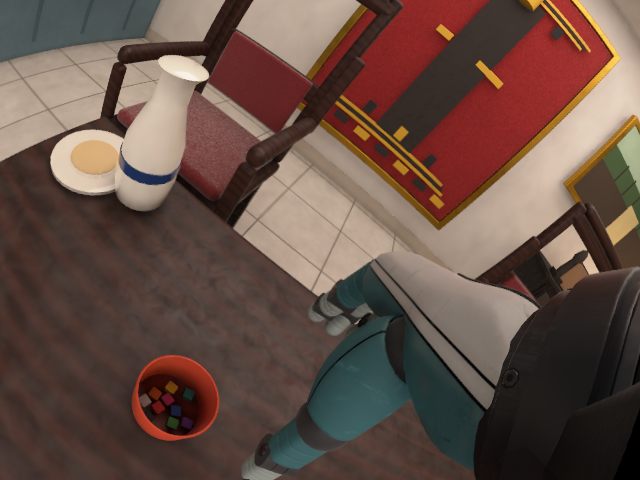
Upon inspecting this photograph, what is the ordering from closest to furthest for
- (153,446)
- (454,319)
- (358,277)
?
(454,319) < (358,277) < (153,446)

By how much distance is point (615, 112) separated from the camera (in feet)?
5.007

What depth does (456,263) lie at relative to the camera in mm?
2766

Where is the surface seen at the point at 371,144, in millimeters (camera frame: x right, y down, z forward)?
(399, -739, 2265)

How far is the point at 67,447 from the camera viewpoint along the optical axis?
20.4 centimetres

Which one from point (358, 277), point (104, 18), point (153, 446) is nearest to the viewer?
point (358, 277)

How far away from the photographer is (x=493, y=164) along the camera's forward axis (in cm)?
203.1

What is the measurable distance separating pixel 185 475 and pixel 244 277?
13.38 inches

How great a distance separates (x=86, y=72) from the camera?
1.602m

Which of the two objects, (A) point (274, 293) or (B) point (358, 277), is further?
(A) point (274, 293)

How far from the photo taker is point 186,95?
35.3 cm

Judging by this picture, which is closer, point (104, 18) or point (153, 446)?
point (153, 446)

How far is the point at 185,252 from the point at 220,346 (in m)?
0.169

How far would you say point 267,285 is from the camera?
54.6cm

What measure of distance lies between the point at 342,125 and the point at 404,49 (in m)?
0.762

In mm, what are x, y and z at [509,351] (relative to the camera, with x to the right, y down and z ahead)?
(39, 23, 51)

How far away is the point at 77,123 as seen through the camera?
1.339m

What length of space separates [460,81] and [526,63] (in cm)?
54.7

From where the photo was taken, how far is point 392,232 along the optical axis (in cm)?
280.0

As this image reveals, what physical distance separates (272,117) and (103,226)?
97.7 centimetres

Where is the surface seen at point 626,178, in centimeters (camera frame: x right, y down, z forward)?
(264.6, -53.1, 164.7)

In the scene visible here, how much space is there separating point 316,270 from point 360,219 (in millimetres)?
884
